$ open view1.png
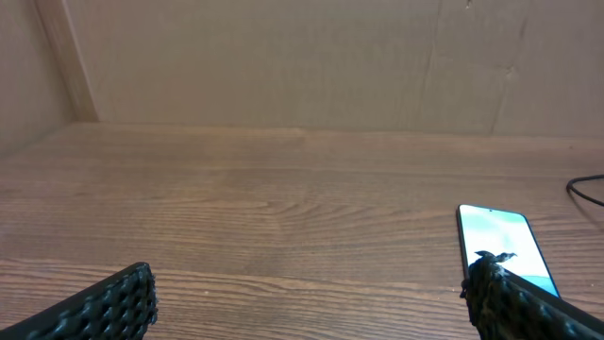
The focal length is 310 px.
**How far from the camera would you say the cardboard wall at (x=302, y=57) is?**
0.560m.

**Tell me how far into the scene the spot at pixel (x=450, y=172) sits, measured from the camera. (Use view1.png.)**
0.472m.

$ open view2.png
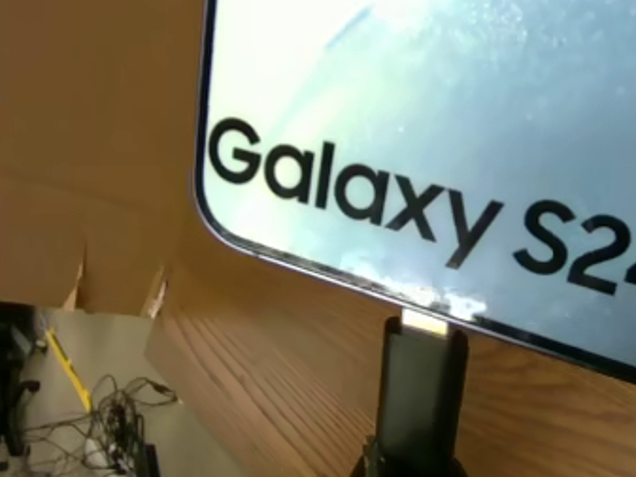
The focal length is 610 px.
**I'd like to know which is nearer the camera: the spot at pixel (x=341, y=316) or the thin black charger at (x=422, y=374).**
The thin black charger at (x=422, y=374).

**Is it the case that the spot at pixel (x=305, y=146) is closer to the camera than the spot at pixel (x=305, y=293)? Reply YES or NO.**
YES.

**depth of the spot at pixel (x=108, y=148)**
0.780m.

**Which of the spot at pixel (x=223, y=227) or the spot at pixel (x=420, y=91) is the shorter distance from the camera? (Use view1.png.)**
The spot at pixel (x=223, y=227).

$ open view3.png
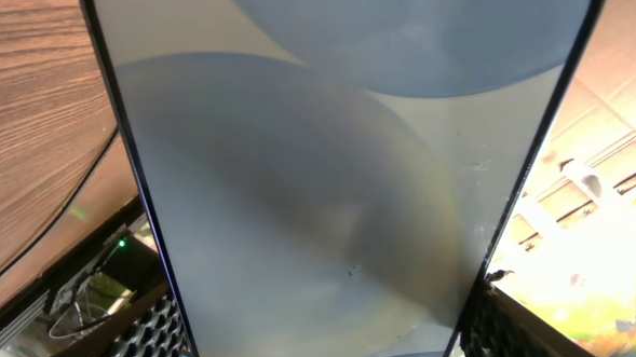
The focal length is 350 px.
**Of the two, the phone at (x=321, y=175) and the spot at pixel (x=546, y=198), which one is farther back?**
The spot at pixel (x=546, y=198).

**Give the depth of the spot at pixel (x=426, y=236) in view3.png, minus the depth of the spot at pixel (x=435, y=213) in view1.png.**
-0.309m.

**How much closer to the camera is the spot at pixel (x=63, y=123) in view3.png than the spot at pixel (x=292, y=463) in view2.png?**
0.370m.

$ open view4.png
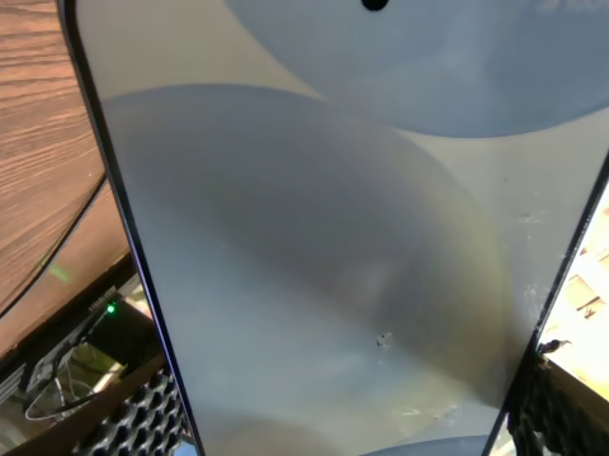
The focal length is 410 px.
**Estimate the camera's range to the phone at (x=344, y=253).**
0.071m.

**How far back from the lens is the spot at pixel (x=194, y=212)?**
0.069m.

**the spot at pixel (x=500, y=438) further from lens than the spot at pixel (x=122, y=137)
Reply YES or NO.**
YES.

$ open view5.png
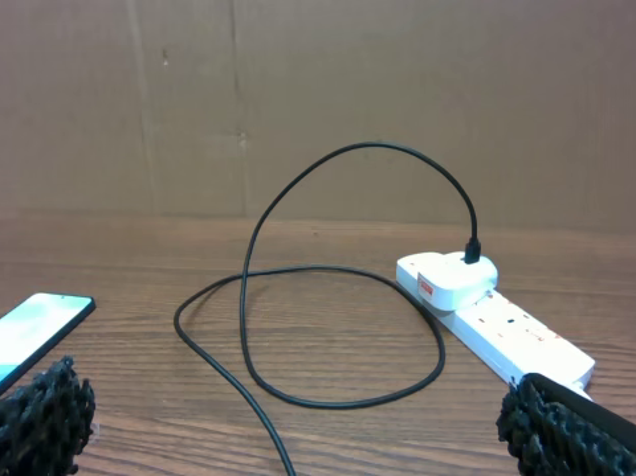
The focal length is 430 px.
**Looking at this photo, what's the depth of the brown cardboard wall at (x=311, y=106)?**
0.578m.

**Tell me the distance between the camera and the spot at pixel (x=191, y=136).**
0.613m.

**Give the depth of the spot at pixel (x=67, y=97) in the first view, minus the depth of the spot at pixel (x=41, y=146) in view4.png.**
0.388m.

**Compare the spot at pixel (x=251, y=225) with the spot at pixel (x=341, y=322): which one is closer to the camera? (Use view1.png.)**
The spot at pixel (x=341, y=322).

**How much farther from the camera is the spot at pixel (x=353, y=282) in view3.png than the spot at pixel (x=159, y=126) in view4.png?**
0.021m.

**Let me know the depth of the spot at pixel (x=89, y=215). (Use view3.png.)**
0.412m.

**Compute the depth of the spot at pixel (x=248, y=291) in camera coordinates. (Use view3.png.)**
0.084m.

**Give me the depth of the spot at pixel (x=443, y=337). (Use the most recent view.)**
0.396m.

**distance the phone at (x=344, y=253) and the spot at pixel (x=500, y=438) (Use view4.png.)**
0.062m.

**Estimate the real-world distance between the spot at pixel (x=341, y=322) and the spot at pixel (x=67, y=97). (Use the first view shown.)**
0.704m.

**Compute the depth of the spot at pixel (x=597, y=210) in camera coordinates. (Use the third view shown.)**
0.903m.

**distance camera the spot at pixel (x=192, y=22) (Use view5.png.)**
0.550m.

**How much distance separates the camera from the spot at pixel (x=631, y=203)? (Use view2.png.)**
0.063m.

